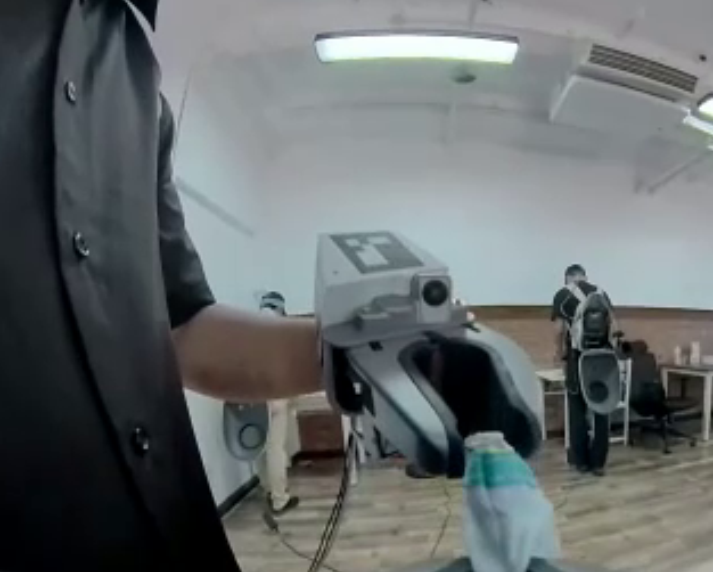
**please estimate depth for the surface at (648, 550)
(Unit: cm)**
85.5 centimetres

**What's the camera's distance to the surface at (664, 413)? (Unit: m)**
1.991 metres

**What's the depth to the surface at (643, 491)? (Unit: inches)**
53.5 inches

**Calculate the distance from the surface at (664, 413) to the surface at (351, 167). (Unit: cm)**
370.9 centimetres

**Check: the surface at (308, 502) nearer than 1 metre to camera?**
No

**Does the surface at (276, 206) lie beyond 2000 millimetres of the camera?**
Yes

